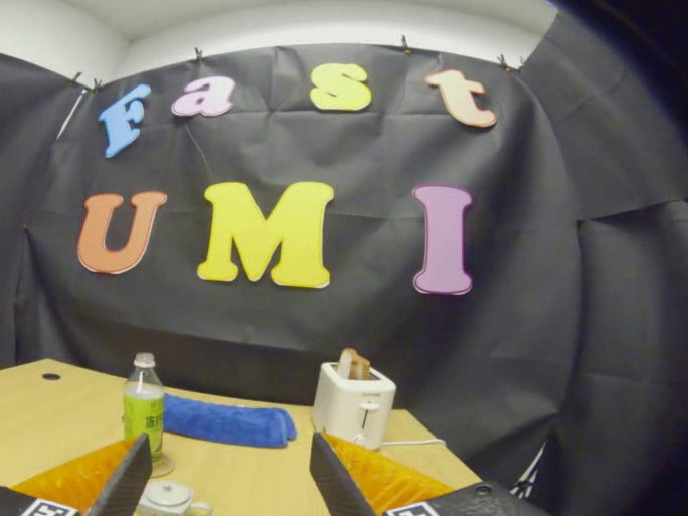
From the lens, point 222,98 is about 971 mm away.
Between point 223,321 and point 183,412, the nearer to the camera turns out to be point 183,412.
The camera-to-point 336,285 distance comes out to 797 mm.
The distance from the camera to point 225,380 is 736 mm.
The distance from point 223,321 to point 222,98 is 876 mm.
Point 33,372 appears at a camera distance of 523 mm.
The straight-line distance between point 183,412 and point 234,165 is 772 mm.
